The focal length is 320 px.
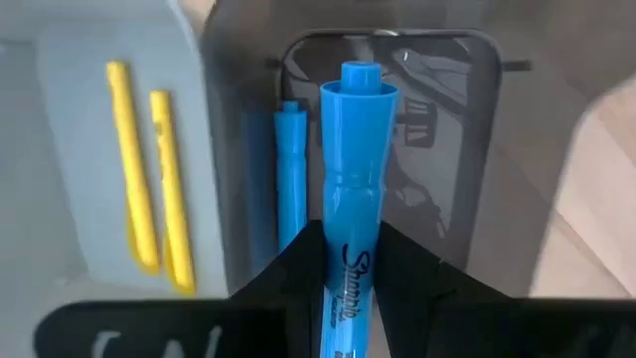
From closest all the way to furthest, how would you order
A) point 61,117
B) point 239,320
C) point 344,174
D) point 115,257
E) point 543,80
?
point 239,320 → point 344,174 → point 543,80 → point 61,117 → point 115,257

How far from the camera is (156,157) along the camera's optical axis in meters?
0.197

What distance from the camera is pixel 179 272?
216mm

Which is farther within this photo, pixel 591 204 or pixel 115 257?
pixel 115 257

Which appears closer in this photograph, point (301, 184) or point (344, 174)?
point (344, 174)

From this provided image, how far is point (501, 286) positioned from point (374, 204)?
0.595 feet

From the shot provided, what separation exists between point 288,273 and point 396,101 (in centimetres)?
4.7

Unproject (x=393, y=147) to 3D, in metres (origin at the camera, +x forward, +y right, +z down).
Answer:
(0.188, 0.042, -0.020)

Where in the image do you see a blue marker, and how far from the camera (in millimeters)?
(357,170), 80 millimeters

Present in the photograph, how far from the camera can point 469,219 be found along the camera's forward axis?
0.199 metres

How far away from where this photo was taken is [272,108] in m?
0.183

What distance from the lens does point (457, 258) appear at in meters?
0.209

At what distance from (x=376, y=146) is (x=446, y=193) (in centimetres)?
13.3

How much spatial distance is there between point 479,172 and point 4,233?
0.897 ft

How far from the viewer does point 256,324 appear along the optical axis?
0.035 metres

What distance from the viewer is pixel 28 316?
19.2 cm

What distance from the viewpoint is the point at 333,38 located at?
0.171 metres

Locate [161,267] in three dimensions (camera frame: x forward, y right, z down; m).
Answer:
(0.222, -0.111, 0.059)
